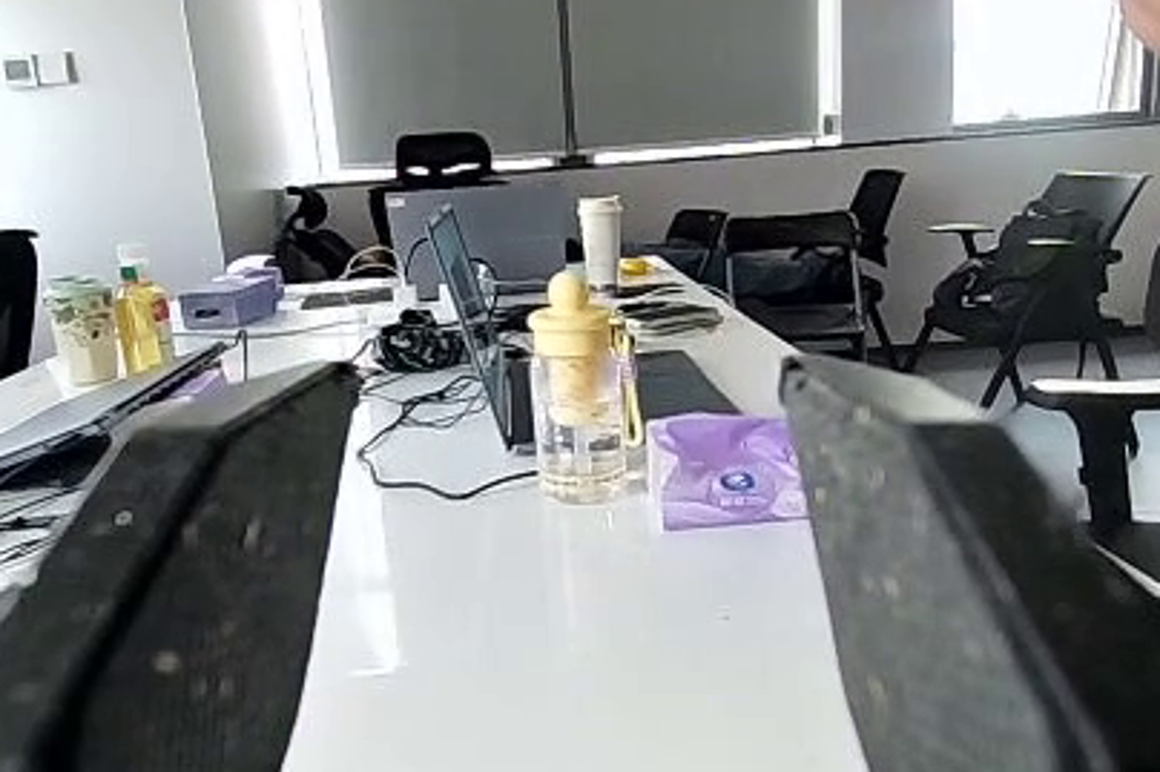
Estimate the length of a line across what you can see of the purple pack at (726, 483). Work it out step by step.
True size ~ 7.9 cm
Edge pixels: (721, 418), (730, 524)
Size in the image = sqrt((730 - 721)**2 + (524 - 418)**2) = 106 px
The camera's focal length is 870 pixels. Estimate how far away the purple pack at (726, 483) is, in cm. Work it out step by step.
Distance from the camera = focal length * true size / size in the image = 870 * 7.9 / 106 = 64.8 cm
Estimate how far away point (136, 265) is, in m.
1.197
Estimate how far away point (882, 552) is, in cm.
7.4
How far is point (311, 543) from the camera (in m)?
0.090
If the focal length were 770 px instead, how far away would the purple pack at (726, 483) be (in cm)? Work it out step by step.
Distance from the camera = focal length * true size / size in the image = 770 * 7.9 / 106 = 57.4 cm
